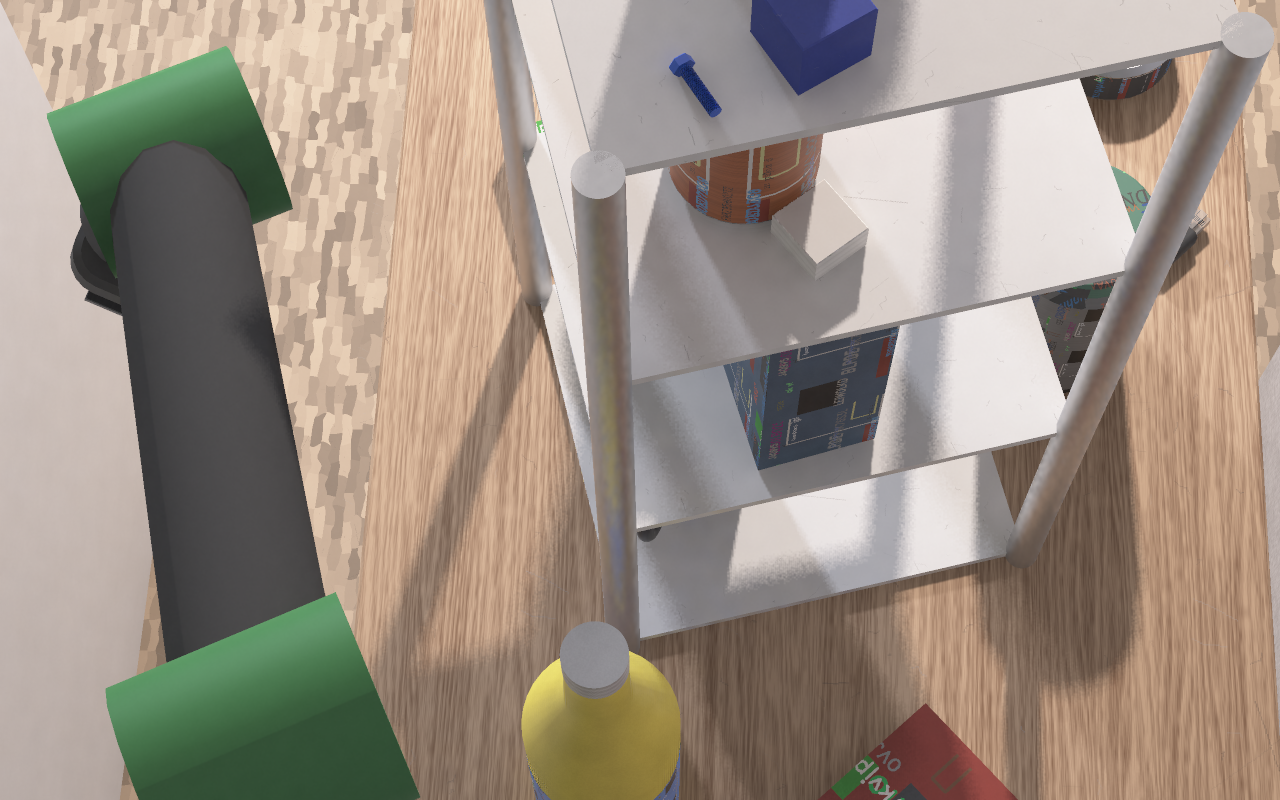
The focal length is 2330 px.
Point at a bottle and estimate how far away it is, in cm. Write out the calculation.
Location: (602, 723)
Edges: (523, 710), (679, 710)
Span in the image = 679 - 523 = 156 px
Actual span: about 7.4 cm
Depth = focal length * actual span / span in the image = 2330 * 7.4 / 156 = 110.5 cm
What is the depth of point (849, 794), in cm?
126.6
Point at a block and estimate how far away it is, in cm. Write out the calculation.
Location: (819, 230)
Edges: (794, 201), (844, 258)
Span in the image = sqrt((844 - 794)^2 + (258 - 201)^2) = 76 px
Actual span: about 3.2 cm
Depth = focal length * actual span / span in the image = 2330 * 3.2 / 76 = 98.1 cm
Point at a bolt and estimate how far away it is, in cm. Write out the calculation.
Location: (694, 83)
Edges: (675, 57), (721, 110)
Span in the image = sqrt((721 - 675)^2 + (110 - 57)^2) = 70 px
Actual span: about 2.5 cm
Depth = focal length * actual span / span in the image = 2330 * 2.5 / 70 = 83.2 cm
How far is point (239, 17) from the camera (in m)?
2.399
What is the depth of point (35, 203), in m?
1.753
